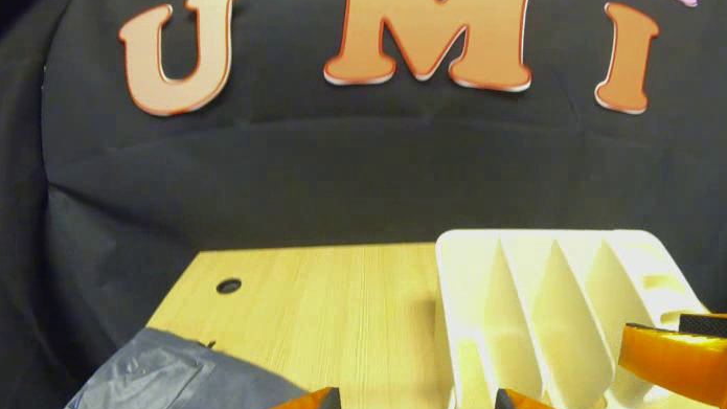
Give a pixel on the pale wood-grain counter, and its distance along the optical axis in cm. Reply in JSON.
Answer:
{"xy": [365, 318], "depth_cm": 42.6}

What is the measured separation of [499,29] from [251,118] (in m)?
0.42

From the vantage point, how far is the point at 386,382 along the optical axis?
32.1cm

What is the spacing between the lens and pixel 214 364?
32.4cm

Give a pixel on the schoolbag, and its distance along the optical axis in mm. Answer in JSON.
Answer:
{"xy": [162, 391], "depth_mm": 277}

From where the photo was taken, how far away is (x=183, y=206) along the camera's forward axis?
62.2 centimetres

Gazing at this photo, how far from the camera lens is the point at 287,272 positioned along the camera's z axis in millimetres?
541

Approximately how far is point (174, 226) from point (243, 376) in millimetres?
458

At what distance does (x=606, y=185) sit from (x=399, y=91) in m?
0.43

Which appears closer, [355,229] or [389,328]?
[389,328]

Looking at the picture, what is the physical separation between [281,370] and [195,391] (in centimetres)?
11.3

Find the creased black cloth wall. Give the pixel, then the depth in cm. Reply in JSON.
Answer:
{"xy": [375, 173], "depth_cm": 58.6}

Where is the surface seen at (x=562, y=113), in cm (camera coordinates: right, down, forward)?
(32.8, -19.5, 48.7)

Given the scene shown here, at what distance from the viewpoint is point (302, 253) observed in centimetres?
59.6

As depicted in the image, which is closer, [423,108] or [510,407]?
[510,407]

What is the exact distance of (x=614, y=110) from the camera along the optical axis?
0.44m

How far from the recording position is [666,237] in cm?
49.8

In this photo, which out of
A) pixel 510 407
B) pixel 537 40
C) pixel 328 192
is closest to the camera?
pixel 510 407

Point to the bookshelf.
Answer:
[547,331]

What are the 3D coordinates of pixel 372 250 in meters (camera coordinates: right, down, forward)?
(0.016, 0.092, 0.590)

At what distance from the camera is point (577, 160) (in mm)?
517
